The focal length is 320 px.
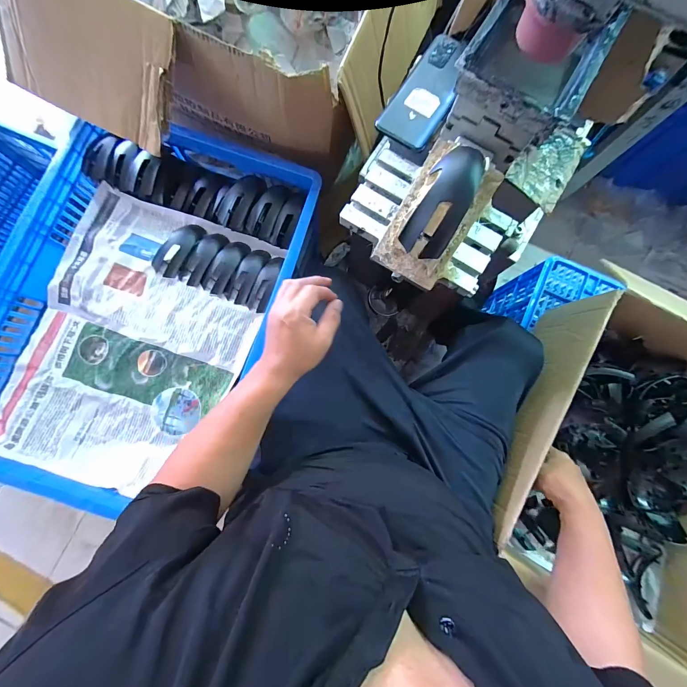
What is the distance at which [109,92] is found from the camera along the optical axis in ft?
1.572

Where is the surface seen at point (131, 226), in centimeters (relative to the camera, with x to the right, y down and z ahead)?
(-40.8, -22.6, 59.8)

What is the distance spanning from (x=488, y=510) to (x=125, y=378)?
2.159ft

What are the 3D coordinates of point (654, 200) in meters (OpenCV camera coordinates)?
(1.189, -0.552, 1.210)

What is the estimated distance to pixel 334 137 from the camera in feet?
1.861

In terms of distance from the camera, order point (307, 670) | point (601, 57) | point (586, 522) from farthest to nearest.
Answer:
point (586, 522) → point (601, 57) → point (307, 670)

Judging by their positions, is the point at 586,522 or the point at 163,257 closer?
the point at 586,522

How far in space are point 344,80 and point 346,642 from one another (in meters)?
0.610

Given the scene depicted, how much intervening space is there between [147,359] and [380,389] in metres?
0.426

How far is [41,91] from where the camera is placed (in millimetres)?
474

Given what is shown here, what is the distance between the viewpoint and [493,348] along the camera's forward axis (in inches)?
21.96

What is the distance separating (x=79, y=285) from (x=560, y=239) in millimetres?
1553

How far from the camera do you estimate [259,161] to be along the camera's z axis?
0.598m

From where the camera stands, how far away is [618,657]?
35.2 cm

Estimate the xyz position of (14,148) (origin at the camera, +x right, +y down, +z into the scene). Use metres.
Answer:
(-0.951, -0.565, 0.887)

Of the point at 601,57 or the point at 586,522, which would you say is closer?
the point at 601,57

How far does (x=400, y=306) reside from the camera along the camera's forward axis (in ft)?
3.362

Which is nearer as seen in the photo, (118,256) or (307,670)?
(307,670)

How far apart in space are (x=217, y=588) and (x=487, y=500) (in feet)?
1.466

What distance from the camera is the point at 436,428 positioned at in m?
0.522

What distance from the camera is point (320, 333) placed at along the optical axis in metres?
0.415

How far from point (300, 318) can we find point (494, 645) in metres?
0.337

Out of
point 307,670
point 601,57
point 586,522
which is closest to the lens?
point 307,670
